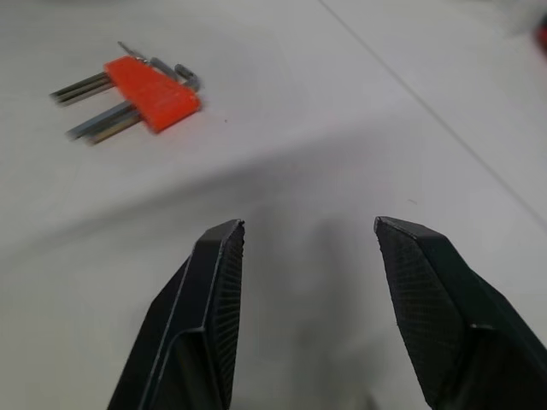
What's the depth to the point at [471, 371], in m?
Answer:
Roughly 0.061 meters
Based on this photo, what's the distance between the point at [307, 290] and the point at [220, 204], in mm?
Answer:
Roughly 52 millimeters
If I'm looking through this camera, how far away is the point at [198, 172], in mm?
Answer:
Roughly 154 millimeters
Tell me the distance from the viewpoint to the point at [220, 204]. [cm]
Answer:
Roughly 14.7 centimeters
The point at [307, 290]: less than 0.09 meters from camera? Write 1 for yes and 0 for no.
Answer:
0
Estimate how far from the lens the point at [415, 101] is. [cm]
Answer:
Roughly 22.0 centimeters
